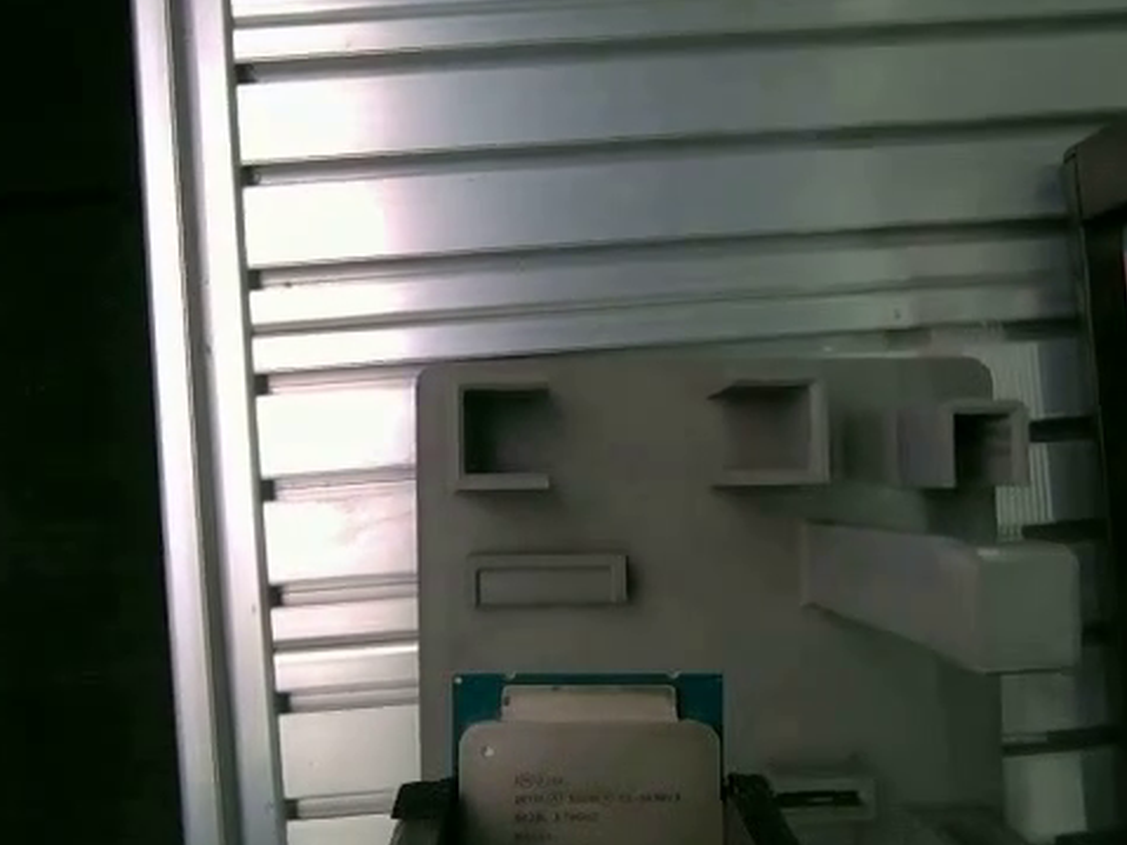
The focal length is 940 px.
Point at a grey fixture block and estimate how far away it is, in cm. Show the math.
Position in the image: (996, 608)
Edges: (936, 654), (946, 536)
Size in pixels = sqrt((946 - 936)^2 + (654 - 536)^2) = 118 px
Physical size ≈ 2.8 cm
Distance = focal length * physical size / size in pixels = 940 * 2.8 / 118 = 22.3 cm
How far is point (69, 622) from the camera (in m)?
1.168
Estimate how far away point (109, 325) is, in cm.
117.8
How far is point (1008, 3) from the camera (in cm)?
36.3
